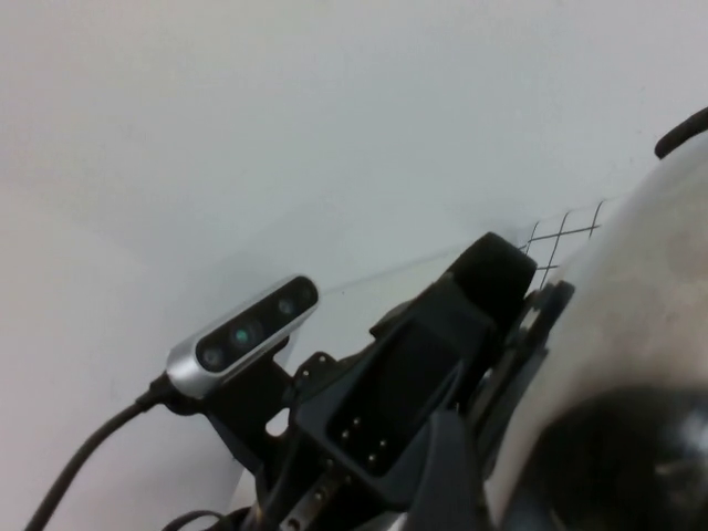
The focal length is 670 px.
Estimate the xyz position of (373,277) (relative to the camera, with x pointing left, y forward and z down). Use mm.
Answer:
(-34, 1075, -5)

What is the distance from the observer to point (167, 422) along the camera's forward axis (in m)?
1.23

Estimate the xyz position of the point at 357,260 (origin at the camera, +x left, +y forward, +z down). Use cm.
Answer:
(-0.9, 103.6, -3.1)

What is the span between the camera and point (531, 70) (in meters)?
0.53

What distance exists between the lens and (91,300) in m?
1.14

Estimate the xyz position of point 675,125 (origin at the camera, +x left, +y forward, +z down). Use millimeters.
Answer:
(-256, 537, -123)

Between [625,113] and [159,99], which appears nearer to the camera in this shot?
[625,113]

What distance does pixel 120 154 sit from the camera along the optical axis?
0.94 m

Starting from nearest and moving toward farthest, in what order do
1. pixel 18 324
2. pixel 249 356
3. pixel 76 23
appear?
pixel 249 356, pixel 76 23, pixel 18 324

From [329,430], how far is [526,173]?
1.687ft

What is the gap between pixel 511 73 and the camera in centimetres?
54.1

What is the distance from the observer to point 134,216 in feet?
3.79

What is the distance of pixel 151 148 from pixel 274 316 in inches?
25.53

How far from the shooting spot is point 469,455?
0.320 feet

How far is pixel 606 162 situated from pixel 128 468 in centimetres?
96.8

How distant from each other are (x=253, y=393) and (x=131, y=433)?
3.212ft

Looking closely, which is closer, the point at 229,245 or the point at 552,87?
the point at 552,87

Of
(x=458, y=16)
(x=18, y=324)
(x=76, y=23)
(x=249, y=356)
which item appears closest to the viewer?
(x=249, y=356)

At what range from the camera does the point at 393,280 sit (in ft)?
3.39

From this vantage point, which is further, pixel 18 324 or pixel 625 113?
pixel 18 324

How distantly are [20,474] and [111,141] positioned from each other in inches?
22.85

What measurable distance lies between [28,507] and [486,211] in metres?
0.88

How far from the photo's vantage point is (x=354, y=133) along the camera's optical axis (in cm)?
70.2
